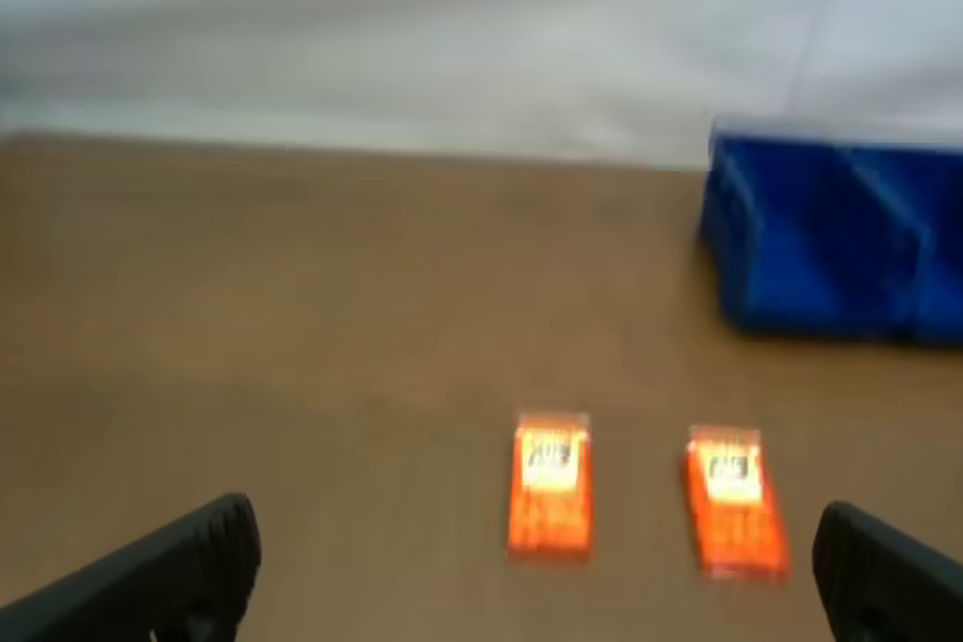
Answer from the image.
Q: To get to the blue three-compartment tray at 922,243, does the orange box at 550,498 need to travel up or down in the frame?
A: up
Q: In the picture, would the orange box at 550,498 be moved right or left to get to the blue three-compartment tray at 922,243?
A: right
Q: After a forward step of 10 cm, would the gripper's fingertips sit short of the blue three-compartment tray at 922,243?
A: Yes.
